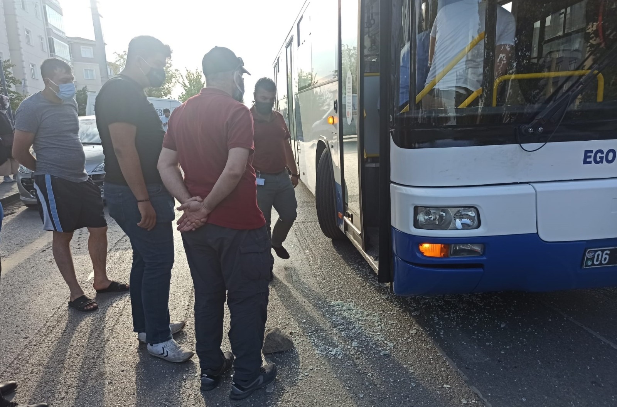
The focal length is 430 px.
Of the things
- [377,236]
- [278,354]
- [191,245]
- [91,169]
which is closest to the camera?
[191,245]

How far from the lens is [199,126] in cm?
231

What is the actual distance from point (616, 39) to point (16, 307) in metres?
5.02

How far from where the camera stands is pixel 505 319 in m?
3.32

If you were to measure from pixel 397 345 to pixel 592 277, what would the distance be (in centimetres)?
131

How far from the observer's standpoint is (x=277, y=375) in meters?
2.77

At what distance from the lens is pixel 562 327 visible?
316cm

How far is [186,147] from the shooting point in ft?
7.83

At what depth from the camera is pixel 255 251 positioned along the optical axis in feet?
8.02

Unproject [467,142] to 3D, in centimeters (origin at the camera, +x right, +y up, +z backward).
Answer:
(92, 36, -252)

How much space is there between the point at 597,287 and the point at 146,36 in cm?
331

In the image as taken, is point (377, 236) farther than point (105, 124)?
Yes

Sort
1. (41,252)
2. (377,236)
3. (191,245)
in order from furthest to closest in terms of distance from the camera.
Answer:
(41,252) > (377,236) > (191,245)

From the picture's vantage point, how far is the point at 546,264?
2.65m

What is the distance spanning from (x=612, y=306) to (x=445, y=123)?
7.43 ft

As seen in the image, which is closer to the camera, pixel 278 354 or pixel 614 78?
pixel 614 78

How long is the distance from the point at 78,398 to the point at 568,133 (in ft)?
10.8

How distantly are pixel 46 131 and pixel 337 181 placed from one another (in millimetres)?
2706

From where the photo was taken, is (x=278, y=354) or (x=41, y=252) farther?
(x=41, y=252)

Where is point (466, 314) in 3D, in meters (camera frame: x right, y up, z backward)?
(1.25, -0.88, -3.43)

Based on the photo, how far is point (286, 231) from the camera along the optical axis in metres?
4.51

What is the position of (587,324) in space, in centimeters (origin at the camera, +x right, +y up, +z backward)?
(205, -89, -319)

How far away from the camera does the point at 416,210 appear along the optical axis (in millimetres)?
2619
